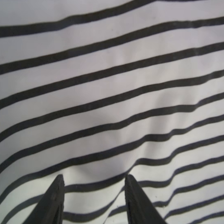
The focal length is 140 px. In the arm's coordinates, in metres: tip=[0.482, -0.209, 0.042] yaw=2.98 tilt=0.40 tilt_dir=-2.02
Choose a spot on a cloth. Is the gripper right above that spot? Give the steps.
Cloth: pixel (94, 79)
Going straight down, the gripper lands at: (92, 172)
Error right in the picture ≈ 0.000 m
Error up in the picture ≈ 0.067 m
Picture right, in the arm's axes = (cos(yaw), sin(yaw)) = (cos(2.98), sin(2.98)) = (-0.987, 0.161)
Picture up, in the arm's axes = (-sin(yaw), cos(yaw)) = (-0.161, -0.987)
Move = error right * picture right + error up * picture up = 0.000 * (-0.987, 0.161) + 0.067 * (-0.161, -0.987) = (-0.011, -0.066) m
Goal = tip + move = (0.482, -0.209) + (-0.011, -0.066) = (0.471, -0.275) m
Length of the move = sqrt((-0.011)^2 + (-0.066)^2) = 0.067 m
Lined up (within 0.02 m)? 0.067 >= 0.02, so no
